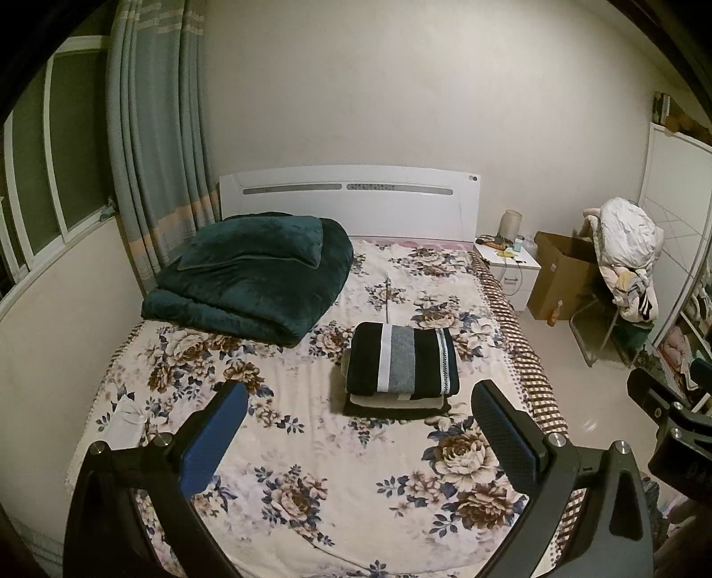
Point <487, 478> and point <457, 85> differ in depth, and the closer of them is point <487, 478>.
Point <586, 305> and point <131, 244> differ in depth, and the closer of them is point <131, 244>.
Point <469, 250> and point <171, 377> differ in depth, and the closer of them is point <171, 377>.
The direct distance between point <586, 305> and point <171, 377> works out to 259.2 cm.
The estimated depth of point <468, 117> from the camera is 123.1 cm.
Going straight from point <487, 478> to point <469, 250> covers 136.0 cm.
